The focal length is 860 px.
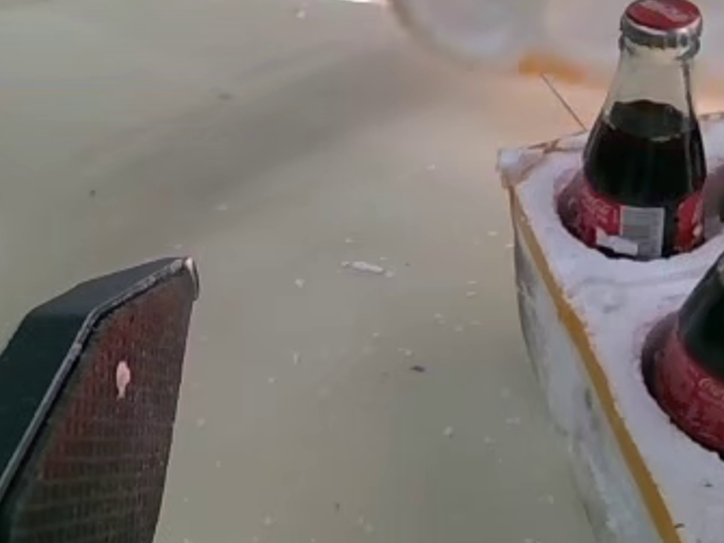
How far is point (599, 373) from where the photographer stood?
0.29 m

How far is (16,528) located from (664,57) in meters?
0.28

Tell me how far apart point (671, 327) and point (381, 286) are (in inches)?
7.78

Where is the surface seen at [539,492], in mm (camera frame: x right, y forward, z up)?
(76, 369, -95)

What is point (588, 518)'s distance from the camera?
1.163ft

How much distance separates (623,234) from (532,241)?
3.5 cm

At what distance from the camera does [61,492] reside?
65 millimetres

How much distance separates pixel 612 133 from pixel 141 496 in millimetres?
265

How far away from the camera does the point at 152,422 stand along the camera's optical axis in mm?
85

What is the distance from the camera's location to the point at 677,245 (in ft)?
1.07

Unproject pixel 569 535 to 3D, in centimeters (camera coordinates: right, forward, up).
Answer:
(8.5, 35.2, -10.8)

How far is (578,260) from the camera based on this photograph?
32.4 centimetres

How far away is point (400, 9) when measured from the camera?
1.484ft

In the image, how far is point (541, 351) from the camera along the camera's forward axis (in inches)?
14.87

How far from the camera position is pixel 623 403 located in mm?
274

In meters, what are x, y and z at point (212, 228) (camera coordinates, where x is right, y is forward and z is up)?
(-0.090, 0.516, 0.026)
